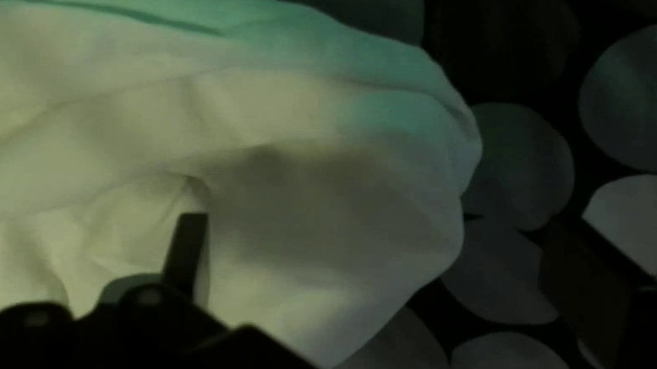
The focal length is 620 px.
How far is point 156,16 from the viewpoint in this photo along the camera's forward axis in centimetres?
19.1

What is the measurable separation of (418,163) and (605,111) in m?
0.092

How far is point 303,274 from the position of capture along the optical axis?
7.84 inches

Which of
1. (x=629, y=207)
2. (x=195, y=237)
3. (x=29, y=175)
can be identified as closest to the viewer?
(x=195, y=237)

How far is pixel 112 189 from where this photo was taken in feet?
0.660

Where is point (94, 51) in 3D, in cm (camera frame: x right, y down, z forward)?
(-7.3, -4.2, 18.5)

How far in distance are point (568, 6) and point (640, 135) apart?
0.180ft

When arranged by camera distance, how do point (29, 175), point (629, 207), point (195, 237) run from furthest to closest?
point (629, 207), point (29, 175), point (195, 237)

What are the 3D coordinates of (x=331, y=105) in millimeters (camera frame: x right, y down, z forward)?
(0, -24, 189)

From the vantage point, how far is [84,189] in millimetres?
188

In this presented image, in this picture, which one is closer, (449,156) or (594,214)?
(449,156)

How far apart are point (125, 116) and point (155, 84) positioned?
0.046 feet

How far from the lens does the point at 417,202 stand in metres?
0.198

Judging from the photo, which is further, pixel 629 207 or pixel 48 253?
pixel 629 207

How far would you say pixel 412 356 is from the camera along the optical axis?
11.47 inches

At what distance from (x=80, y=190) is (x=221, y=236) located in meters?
0.047

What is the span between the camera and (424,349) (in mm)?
289

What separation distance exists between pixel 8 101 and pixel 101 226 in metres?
0.050

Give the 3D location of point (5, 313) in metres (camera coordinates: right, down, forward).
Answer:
(-0.056, 0.023, 0.103)

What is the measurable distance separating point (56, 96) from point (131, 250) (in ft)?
0.182

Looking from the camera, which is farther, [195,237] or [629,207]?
[629,207]

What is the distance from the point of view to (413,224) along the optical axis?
0.200m

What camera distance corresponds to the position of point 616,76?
0.791 ft
